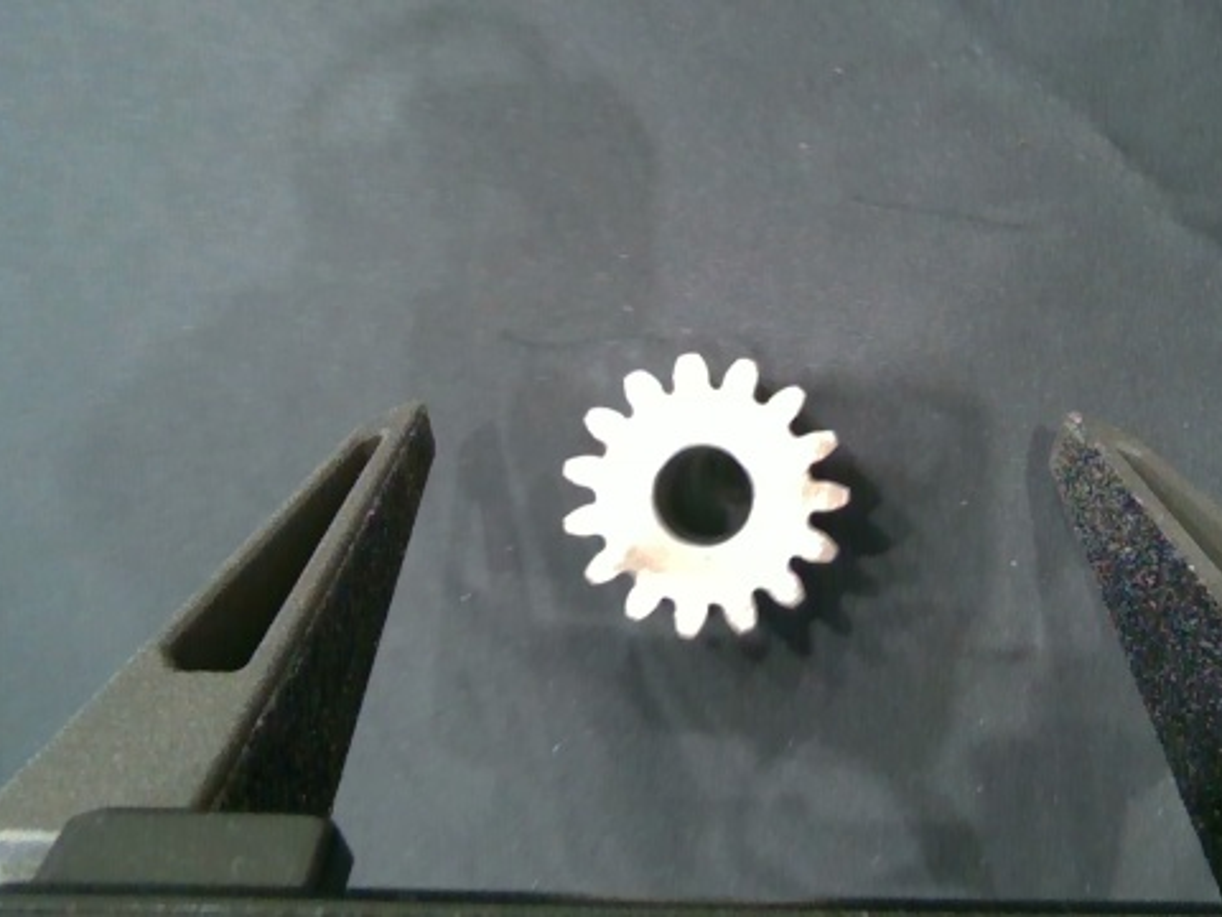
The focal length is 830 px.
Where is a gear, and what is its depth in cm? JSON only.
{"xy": [693, 571], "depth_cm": 12.3}
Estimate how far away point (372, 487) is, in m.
0.10
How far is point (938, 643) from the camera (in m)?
0.14
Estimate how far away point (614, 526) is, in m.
0.12
